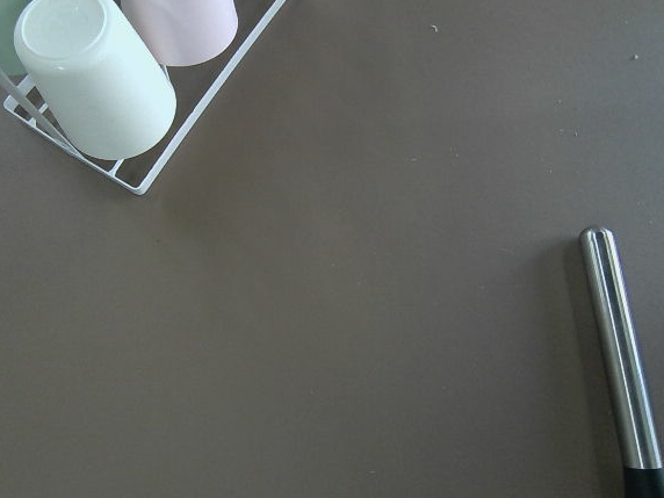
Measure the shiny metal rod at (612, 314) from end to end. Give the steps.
Actual span ≈ 17.2 cm
Opposite edges: (595, 228), (643, 468)
Apparent span = √((643 − 595)² + (468 − 228)²) = 245 px
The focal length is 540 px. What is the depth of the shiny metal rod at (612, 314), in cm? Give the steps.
Distance from the camera = focal length × actual span ÷ apparent span = 540 × 17.2 ÷ 245 = 37.9 cm
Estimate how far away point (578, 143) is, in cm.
44.9
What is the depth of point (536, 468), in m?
0.384
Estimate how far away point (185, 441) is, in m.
0.382
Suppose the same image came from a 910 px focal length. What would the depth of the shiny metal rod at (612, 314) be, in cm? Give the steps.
Distance from the camera = focal length × actual span ÷ apparent span = 910 × 17.2 ÷ 245 = 63.9 cm
